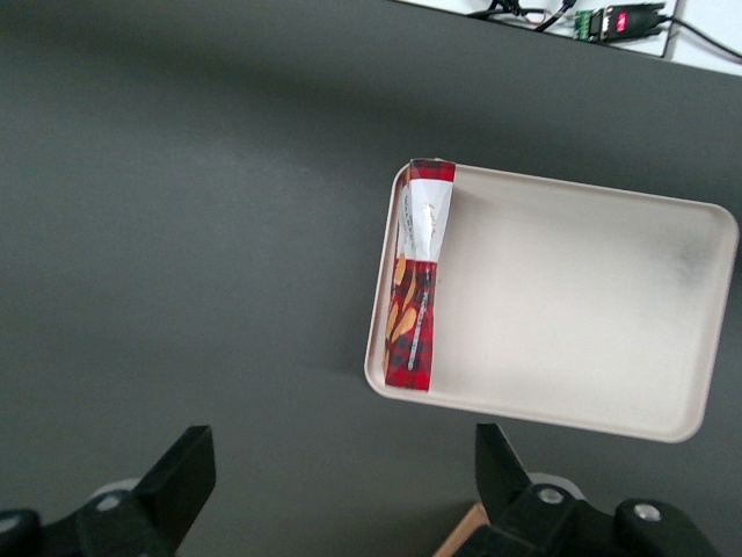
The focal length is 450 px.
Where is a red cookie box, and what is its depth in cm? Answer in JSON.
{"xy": [416, 290], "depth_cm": 40.5}
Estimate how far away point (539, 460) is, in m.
0.511
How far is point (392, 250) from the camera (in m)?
0.507
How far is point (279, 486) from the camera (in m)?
0.525
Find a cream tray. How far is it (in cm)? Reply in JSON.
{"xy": [568, 313], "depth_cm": 50.2}
